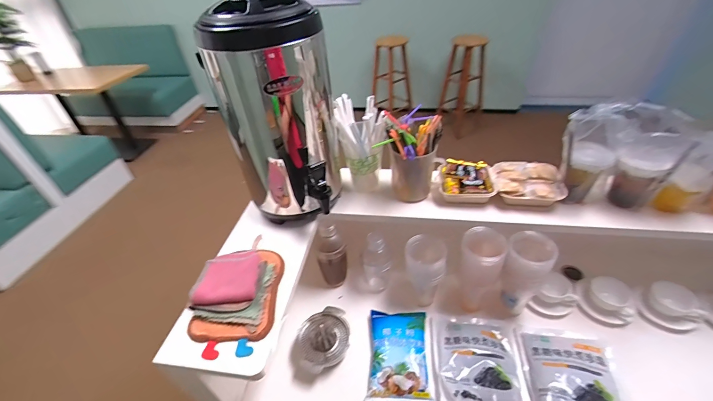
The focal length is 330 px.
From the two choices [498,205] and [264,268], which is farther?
[498,205]

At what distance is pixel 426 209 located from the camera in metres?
0.876

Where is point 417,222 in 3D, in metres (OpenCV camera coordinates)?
(0.147, 0.053, 0.793)

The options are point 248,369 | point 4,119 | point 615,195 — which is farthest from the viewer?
point 4,119

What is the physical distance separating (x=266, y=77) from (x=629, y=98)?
232.0 cm

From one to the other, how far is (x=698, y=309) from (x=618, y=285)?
0.502 ft

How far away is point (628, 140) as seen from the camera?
2.137 ft

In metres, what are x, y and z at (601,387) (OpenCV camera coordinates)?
(0.506, 0.385, 0.675)

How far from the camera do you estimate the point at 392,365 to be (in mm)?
741

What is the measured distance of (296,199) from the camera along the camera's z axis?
0.789m

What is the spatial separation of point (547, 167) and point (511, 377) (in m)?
0.500

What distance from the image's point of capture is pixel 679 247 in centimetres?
79.4

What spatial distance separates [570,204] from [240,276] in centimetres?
77.6

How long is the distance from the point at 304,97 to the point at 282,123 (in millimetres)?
71

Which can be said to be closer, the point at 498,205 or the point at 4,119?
the point at 498,205

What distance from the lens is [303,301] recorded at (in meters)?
0.917

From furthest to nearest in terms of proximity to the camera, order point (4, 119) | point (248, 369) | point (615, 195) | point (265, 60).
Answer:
point (4, 119), point (615, 195), point (265, 60), point (248, 369)

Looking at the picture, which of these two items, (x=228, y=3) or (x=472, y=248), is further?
(x=472, y=248)

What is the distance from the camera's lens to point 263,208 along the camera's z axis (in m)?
0.795

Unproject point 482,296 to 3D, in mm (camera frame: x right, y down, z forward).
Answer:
(339, 259, 878)

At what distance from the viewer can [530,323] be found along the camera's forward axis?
83.6 cm

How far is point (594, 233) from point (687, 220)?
0.184 meters

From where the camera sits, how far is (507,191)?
783 millimetres
